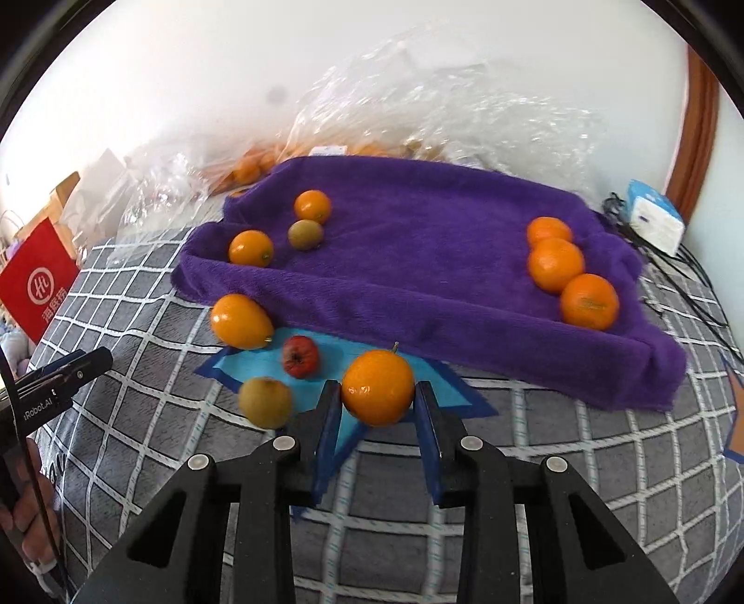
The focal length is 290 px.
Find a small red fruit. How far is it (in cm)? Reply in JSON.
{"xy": [301, 356], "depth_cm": 14.3}
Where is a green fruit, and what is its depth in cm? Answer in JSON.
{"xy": [306, 234], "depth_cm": 20.8}
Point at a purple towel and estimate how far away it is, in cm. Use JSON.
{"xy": [419, 260], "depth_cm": 20.6}
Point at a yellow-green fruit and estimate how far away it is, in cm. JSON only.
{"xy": [266, 402], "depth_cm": 12.3}
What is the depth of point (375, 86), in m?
0.290
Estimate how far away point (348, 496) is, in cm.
10.9
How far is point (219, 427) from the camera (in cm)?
12.9
